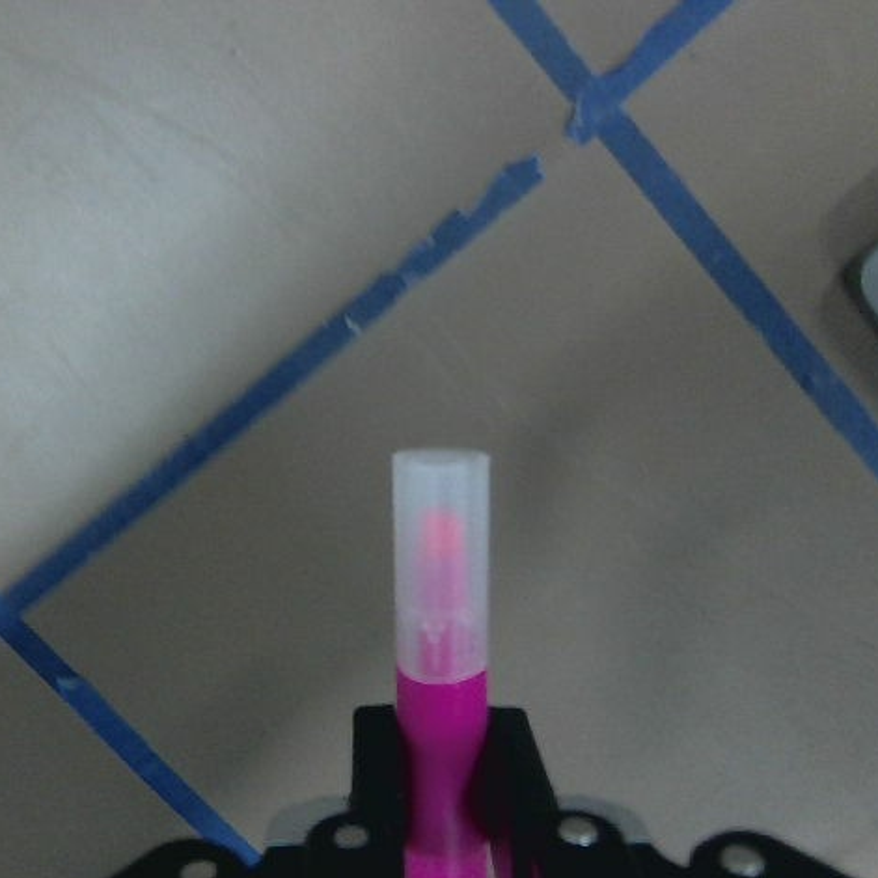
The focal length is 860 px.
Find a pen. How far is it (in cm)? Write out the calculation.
Position in the image: (439, 485)
Endpoints: (397, 672), (485, 672)
Span in pixels = 485 − 397 = 88 px
Real span ≈ 1.5 cm
Depth = focal length × real span ÷ span in pixels = 860 × 1.5 ÷ 88 = 14.7 cm
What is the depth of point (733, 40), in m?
0.231
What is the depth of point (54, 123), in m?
0.242
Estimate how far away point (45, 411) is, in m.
0.261
